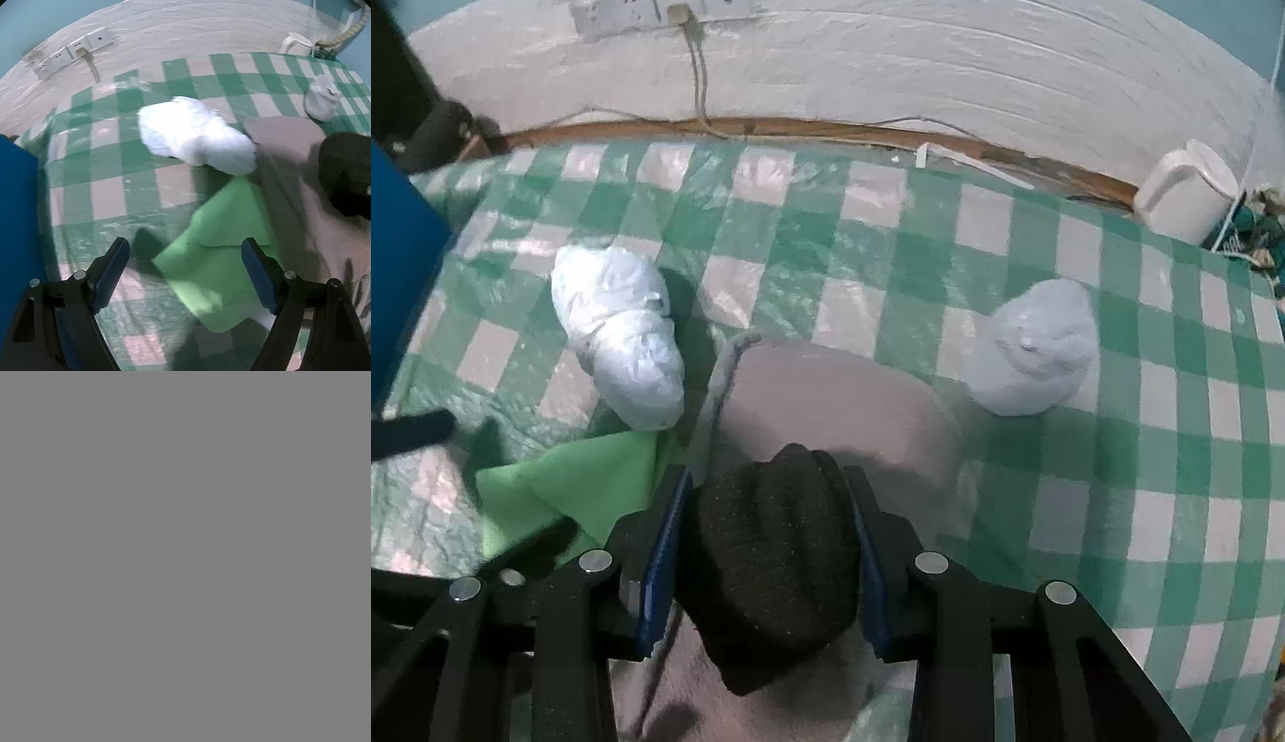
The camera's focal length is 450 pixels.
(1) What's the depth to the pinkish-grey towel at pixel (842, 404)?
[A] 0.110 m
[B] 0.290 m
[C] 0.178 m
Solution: C
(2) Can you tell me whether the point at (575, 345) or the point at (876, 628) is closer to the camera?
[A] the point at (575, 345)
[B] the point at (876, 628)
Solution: B
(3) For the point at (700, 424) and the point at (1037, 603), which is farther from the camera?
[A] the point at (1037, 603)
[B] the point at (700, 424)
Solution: B
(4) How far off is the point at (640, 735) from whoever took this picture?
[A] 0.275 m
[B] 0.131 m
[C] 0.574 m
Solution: B
